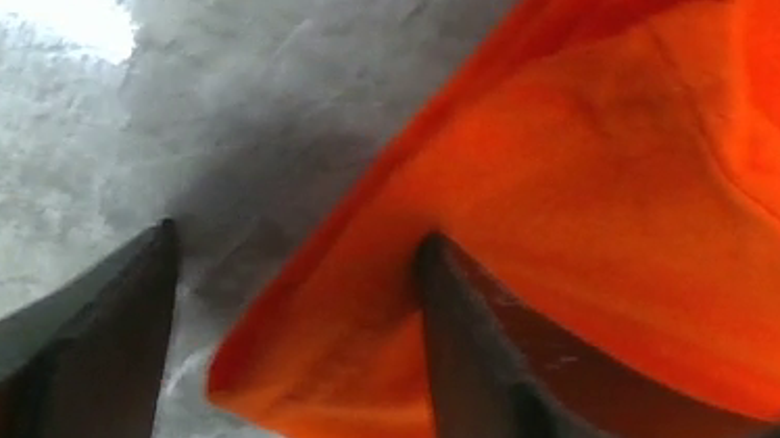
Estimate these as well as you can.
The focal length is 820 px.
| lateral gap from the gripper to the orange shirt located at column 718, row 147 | Right: 3 inches |
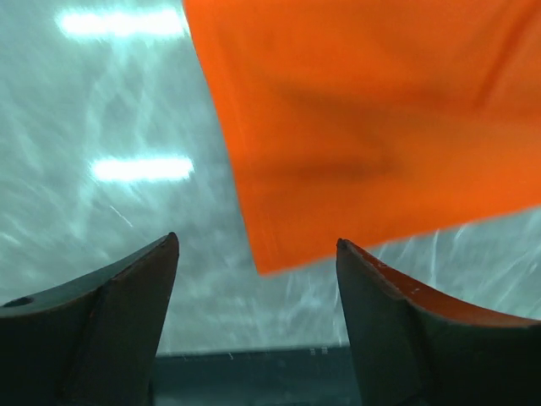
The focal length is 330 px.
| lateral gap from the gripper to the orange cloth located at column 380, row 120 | Right: 3 inches |
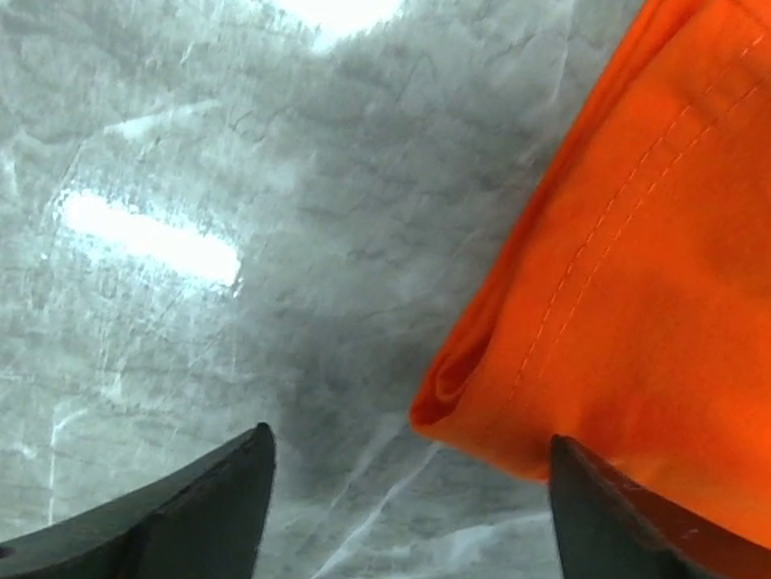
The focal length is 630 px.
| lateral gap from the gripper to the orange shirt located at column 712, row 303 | Right: 3 inches |
